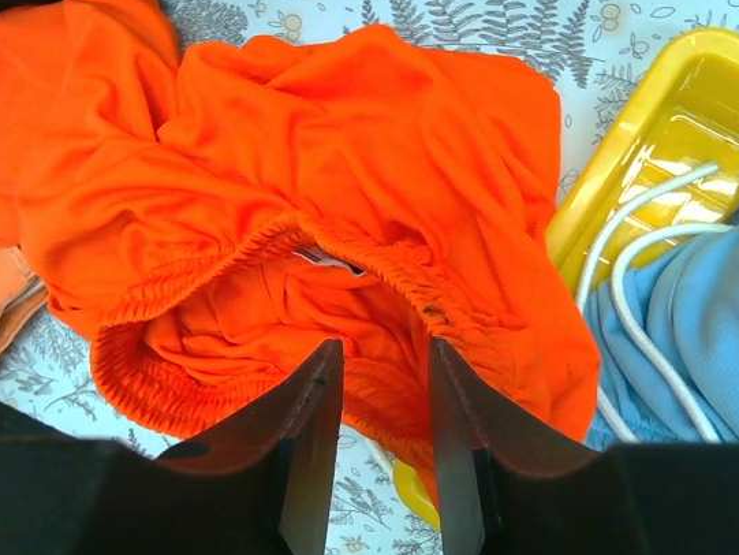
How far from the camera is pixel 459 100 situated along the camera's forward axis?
0.243m

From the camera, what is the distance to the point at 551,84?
0.863 feet

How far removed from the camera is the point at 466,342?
0.185 meters

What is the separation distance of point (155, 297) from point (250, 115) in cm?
11.3

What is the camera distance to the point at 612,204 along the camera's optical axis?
0.270 meters

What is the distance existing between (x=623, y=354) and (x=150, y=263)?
0.267m

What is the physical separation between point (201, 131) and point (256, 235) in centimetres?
7.4

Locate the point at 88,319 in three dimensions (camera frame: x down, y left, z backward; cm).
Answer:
(2.7, 18.3, -35.4)

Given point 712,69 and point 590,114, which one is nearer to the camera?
point 712,69

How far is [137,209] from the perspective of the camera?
0.960 feet

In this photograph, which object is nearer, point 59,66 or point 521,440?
point 521,440

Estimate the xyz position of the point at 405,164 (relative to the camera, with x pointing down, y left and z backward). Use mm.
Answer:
(-59, -19, -280)

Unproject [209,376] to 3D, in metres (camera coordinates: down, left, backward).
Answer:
(0.065, 0.104, -0.354)

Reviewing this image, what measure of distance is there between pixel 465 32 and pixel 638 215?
5.38 inches

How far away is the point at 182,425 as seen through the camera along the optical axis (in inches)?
12.47

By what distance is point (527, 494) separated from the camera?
0.149 feet

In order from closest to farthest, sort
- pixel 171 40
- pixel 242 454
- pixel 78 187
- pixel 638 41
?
pixel 242 454
pixel 638 41
pixel 78 187
pixel 171 40

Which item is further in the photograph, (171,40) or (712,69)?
(171,40)

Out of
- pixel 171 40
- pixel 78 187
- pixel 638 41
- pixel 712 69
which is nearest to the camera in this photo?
pixel 712 69

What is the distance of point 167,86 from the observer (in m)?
0.310

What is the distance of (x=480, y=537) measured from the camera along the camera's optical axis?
0.061 m

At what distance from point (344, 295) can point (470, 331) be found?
12.5 cm

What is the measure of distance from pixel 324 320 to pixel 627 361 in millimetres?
161
